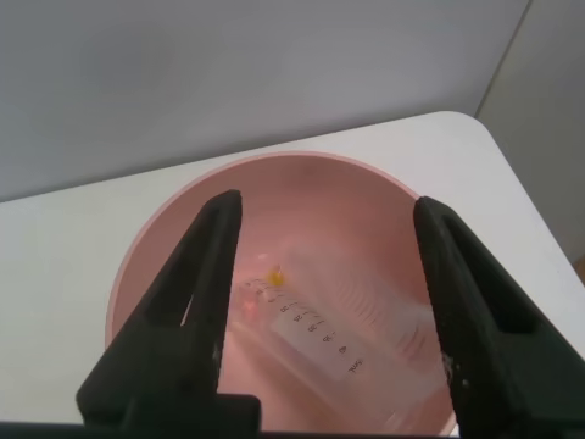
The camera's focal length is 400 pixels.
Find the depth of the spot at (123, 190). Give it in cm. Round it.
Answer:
The depth is 28 centimeters.
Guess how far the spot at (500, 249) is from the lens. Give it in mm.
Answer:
245 millimeters or so.
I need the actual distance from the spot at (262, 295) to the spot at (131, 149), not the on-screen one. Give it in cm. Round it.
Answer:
Roughly 14 centimeters.
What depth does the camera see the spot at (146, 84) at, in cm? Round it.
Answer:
Approximately 23 centimeters.
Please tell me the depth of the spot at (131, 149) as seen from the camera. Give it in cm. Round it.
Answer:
27 centimeters, roughly.
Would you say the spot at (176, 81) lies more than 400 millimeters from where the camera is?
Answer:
no
